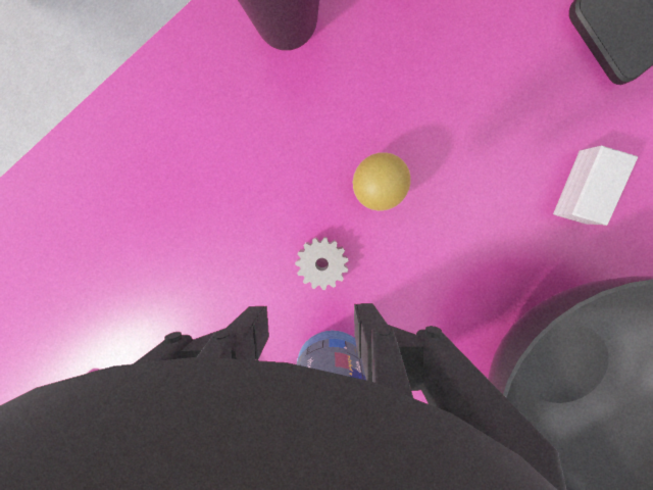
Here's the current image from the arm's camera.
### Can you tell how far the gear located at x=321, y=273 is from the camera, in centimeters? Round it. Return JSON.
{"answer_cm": 21}

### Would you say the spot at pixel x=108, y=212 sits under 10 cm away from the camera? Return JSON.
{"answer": false}

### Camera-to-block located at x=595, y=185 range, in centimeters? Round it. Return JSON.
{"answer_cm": 19}

